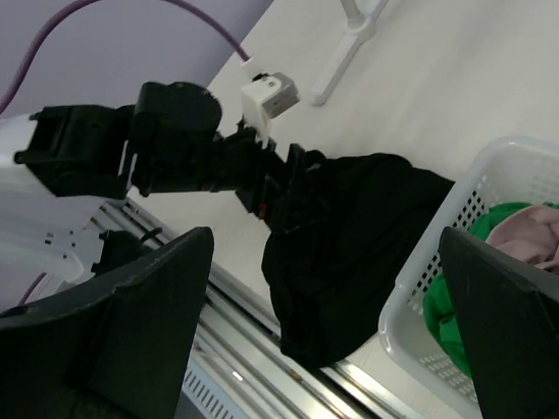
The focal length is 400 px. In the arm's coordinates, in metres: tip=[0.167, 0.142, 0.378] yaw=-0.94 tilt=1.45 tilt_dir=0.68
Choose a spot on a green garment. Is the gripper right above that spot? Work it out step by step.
Green garment: pixel (439, 308)
Spot straight below the gripper: (471, 363)
Error right in the image ≈ -0.011 m
Error up in the image ≈ 0.040 m
Image right, in the arm's axes = (cos(yaw), sin(yaw)) = (cos(-0.94), sin(-0.94)) = (0.590, -0.808)
Image up, in the arm's axes = (-sin(yaw), cos(yaw)) = (0.808, 0.590)
Move = error right · image right + error up · image up = -0.011 · (0.590, -0.808) + 0.040 · (0.808, 0.590) = (0.026, 0.032) m
Target = tip + move = (0.167, 0.142) + (0.026, 0.032) = (0.193, 0.174) m
Distance to move = √(0.026² + 0.032²) = 0.041 m
Lined up (within 0.02 m)? 0.041 ≥ 0.02, so no
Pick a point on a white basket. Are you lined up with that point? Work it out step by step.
White basket: pixel (515, 170)
Spot straight below the gripper: (471, 363)
Error right in the image ≈ 0.092 m
Error up in the image ≈ 0.175 m
Image right, in the arm's axes = (cos(yaw), sin(yaw)) = (cos(-0.94), sin(-0.94)) = (0.590, -0.808)
Image up, in the arm's axes = (-sin(yaw), cos(yaw)) = (0.808, 0.590)
Move = error right · image right + error up · image up = 0.092 · (0.590, -0.808) + 0.175 · (0.808, 0.590) = (0.196, 0.029) m
Target = tip + move = (0.167, 0.142) + (0.196, 0.029) = (0.363, 0.171) m
Distance to move = √(0.196² + 0.029²) = 0.198 m
Lined up (within 0.02 m)? 0.198 ≥ 0.02, so no
